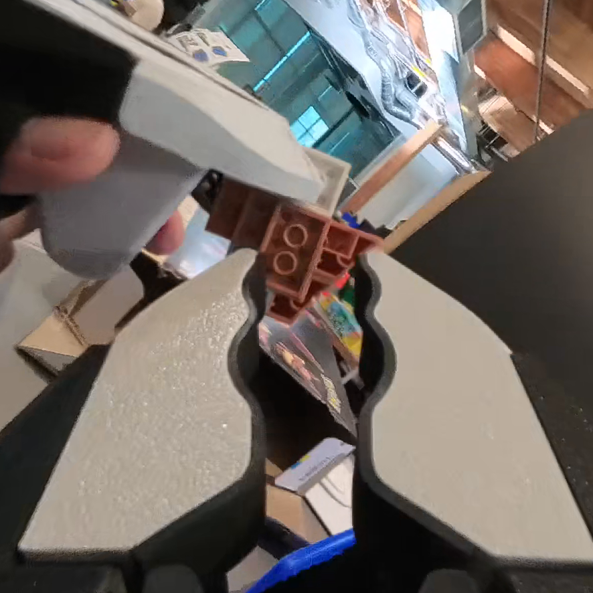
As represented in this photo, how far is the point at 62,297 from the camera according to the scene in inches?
16.96

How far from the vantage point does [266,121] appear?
0.135 m

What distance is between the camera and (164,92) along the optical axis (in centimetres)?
11.6

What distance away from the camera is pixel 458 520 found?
67 millimetres

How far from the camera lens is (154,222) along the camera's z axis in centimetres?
13.7

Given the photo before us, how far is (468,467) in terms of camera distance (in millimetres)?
74

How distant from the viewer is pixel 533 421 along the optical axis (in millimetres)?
81

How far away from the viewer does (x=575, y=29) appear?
435.6 cm

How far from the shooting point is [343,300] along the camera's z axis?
786 millimetres
